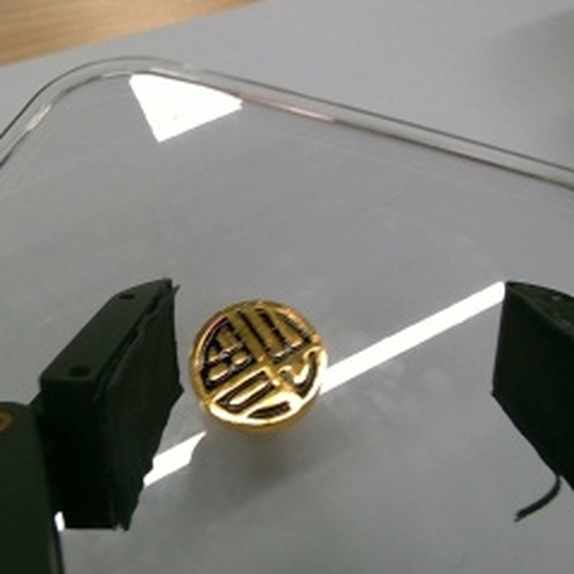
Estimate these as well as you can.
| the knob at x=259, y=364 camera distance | 5.3 inches |
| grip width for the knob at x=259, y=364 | 1.4 inches |
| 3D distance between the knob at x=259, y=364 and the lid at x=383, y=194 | 3.7 inches |
